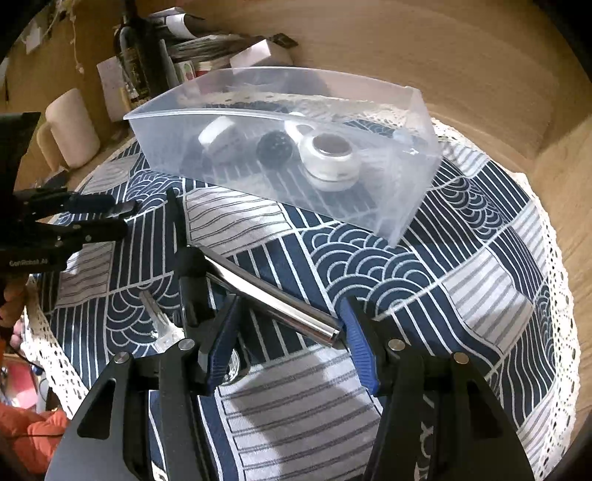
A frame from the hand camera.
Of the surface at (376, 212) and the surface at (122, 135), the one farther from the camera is the surface at (122, 135).
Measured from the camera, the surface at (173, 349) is 7.0 centimeters away.
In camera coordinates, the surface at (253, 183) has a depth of 16.3 centimeters.
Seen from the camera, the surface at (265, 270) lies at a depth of 13.7 centimeters.
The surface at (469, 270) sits 13.0 centimeters from the camera.
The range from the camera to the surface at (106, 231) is 13.7 centimeters.
